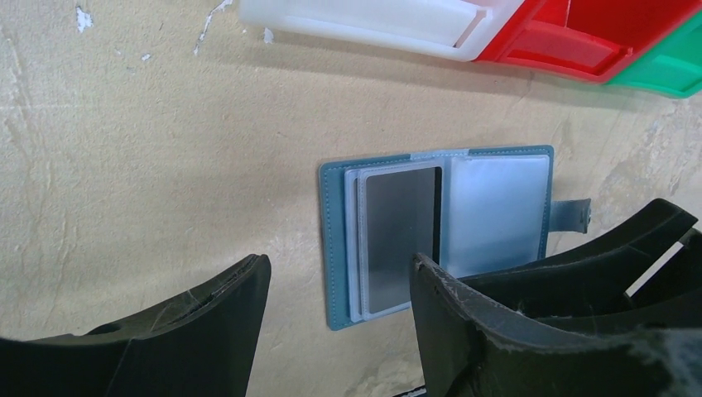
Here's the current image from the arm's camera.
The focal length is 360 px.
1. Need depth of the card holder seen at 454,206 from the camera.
231 mm
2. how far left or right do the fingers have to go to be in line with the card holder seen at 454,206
72 mm to the right
